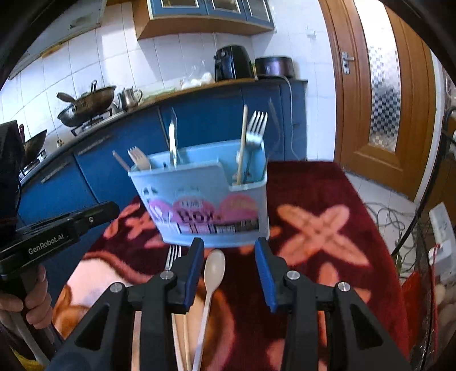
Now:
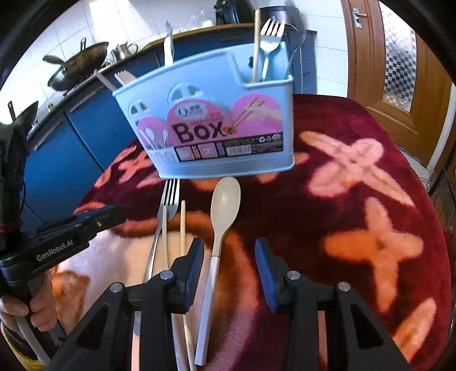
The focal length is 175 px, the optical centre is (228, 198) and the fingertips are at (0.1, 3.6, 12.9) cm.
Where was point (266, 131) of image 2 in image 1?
[246, 217]
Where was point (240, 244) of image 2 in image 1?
[224, 298]
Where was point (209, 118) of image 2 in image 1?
[204, 209]
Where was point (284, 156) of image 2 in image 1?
[259, 233]
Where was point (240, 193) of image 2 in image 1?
[225, 263]
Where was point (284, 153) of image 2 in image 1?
[260, 232]
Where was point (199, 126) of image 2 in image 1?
[196, 212]
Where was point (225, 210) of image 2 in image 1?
[214, 273]
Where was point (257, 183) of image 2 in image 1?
[238, 255]
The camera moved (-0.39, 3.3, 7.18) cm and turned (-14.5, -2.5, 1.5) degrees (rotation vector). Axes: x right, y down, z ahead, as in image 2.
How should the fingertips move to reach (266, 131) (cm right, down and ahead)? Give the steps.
In image 1: (246, 217)
Lens distortion: too large to triangulate
Depth by eye ≈ 16.1 cm
Right of the camera ≈ 3.7 cm
Down from the camera ≈ -6.6 cm
From the fingertips = (right, down, depth) − fingertips = (3.7, -6.6, 16.1) − (0.1, 3.6, 12.9) = (3.6, -10.2, 3.2) cm
Would closing now pinch that exact spot? no
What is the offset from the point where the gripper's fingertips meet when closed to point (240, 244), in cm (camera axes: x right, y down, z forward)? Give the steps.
In image 1: (224, 298)
Lens distortion: too large to triangulate
Depth by eye ≈ 14.2 cm
Right of the camera = (x − centre x) × depth ÷ focal length = (240 − 228) × 14.2 ÷ 175 = 1.0 cm
Down from the camera = (y − centre y) × depth ÷ focal length = (244 − 198) × 14.2 ÷ 175 = 3.7 cm
From the fingertips = (right, down, depth) − fingertips = (1.0, 3.7, 14.2) − (0.1, 3.6, 12.9) = (0.9, 0.1, 1.3) cm
Would closing now pinch that exact spot? maybe
